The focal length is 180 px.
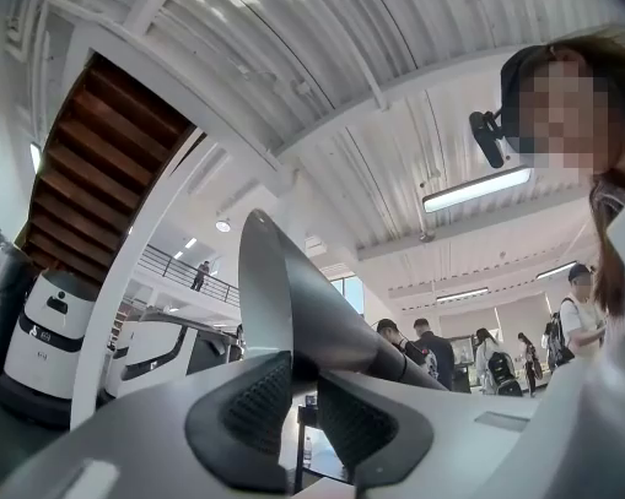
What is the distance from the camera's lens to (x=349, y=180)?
1.954 metres

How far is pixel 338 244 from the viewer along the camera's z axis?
246.2 cm

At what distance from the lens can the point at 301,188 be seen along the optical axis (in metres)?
1.815

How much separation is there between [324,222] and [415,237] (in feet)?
4.454

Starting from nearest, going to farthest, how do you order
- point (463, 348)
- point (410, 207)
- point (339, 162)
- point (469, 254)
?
point (339, 162) → point (410, 207) → point (469, 254) → point (463, 348)

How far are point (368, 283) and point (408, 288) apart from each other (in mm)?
1323

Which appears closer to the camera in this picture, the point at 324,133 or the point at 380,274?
the point at 324,133

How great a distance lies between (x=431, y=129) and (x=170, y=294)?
23.850 feet

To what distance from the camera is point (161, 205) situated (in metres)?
0.855

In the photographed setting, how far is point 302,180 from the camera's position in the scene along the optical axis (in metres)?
1.877

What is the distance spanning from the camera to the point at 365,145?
160.8 cm

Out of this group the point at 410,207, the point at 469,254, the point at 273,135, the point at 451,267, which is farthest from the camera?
the point at 451,267

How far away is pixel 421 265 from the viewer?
321.3 centimetres

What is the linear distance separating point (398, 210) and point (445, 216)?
0.686m

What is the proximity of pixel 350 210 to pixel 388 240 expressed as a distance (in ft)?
2.878

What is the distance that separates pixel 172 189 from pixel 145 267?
5.955 meters

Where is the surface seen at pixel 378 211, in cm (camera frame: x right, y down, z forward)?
(83.2, -48.7, 227.2)

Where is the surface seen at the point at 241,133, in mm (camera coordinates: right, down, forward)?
(-546, -932, 1296)

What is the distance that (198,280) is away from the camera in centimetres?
636.5

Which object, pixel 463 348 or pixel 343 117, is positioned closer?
pixel 343 117

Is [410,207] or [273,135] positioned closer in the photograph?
[273,135]

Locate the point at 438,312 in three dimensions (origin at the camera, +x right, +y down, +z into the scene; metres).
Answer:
(3.927, 1.845, 4.912)

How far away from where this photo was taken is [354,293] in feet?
22.922
